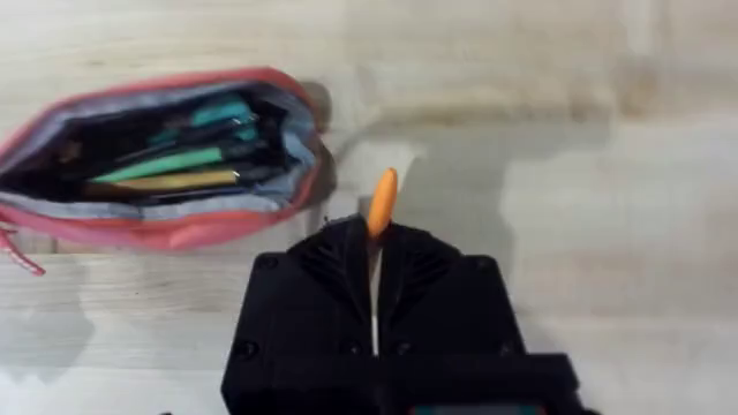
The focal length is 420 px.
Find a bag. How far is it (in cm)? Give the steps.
Position in the image: (96, 194)
Opposite edges: (148, 82), (167, 249)
Size in pixels = √((167 - 148)² + (249 - 82)²) = 168 px
True size ≈ 9.8 cm
Depth = focal length · true size / size in pixels = 420 · 9.8 / 168 = 24.5 cm
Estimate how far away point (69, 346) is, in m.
0.336
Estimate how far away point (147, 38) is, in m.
0.316
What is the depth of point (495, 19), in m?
0.295
